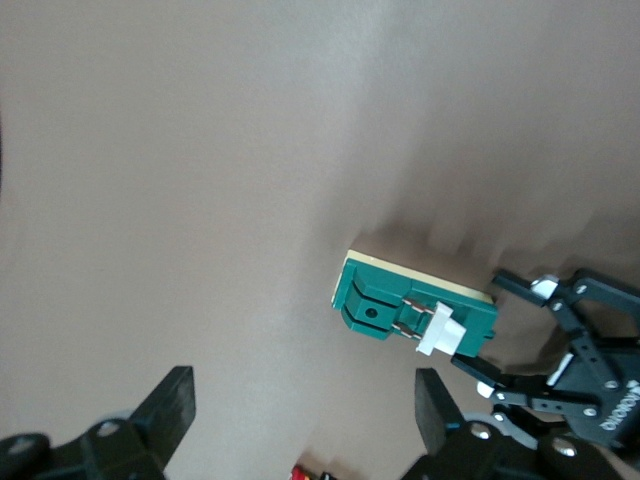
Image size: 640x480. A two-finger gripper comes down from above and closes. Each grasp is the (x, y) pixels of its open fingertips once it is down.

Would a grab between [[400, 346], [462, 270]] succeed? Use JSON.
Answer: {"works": true}

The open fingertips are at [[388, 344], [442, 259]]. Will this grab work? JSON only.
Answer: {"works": true}

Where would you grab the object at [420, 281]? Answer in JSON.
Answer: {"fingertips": [[400, 338], [430, 268]]}

